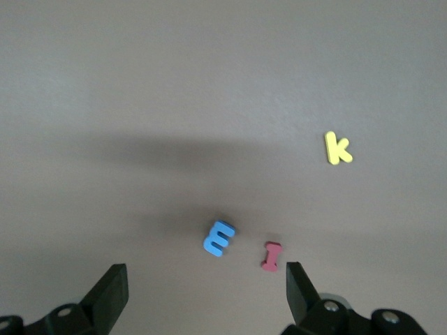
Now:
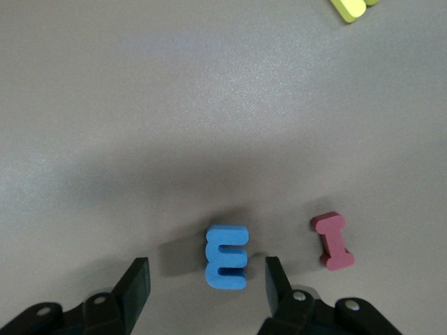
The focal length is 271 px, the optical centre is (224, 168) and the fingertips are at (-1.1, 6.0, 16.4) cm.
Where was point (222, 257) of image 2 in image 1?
[216, 237]
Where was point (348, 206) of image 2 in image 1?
[288, 244]
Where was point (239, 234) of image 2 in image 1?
[230, 230]
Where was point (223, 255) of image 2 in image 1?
[217, 236]
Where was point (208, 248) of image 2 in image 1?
[212, 229]
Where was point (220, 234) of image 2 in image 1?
[221, 226]
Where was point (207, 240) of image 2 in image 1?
[214, 225]
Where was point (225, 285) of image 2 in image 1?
[210, 250]
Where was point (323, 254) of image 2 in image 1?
[264, 260]
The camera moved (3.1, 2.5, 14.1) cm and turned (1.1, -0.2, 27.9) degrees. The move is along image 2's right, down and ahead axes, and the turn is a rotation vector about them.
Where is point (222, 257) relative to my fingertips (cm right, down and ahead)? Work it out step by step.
Same point in image 1: (216, 237)
Lens distortion: small
With the camera's turn undone = (216, 237) rotated by (-1.1, 0.2, -27.9) degrees = (252, 238)
Disparity in x = 252 - 222 = 30 px
Pixels from centre = 252 - 224 = 28 px
Depth = (focal length * move right - pixels from centre * move ahead) / disparity = (271 * 3.1 - 28 * 14.1) / 30 = (840.1 - 394.8) / 30 = 445.3 / 30 = 14.8 cm
Right of the camera = (x - centre x) * depth / focal length = (222 - 224) * 14.8 / 271 = -0.1 cm
Down from the camera = (y - centre y) * depth / focal length = (257 - 168) * 14.8 / 271 = 4.9 cm
Offset = (right, down, depth) - fingertips = (-0.1, 4.9, 14.8) - (-1.1, 6.0, 16.4) = (1.0, -1.1, -1.6) cm
If I closed now, would that point be between the fingertips? maybe
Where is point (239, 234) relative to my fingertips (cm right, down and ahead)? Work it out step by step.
Same point in image 1: (230, 230)
Lens distortion: small
With the camera's turn undone = (230, 230) rotated by (-1.1, 0.2, -27.9) degrees = (261, 225)
Disparity in x = 261 - 239 = 22 px
Pixels from centre = 261 - 224 = 37 px
Depth = (focal length * move right - pixels from centre * move ahead) / disparity = (271 * 3.1 - 37 * 14.1) / 22 = (840.1 - 521.7) / 22 = 318.4 / 22 = 14.5 cm
Right of the camera = (x - centre x) * depth / focal length = (239 - 224) * 14.5 / 271 = 0.8 cm
Down from the camera = (y - centre y) * depth / focal length = (234 - 168) * 14.5 / 271 = 3.5 cm
Offset = (right, down, depth) - fingertips = (0.8, 3.5, 14.5) - (-1.1, 6.0, 16.4) = (1.9, -2.5, -1.9) cm
If I closed now, would that point be between the fingertips? no
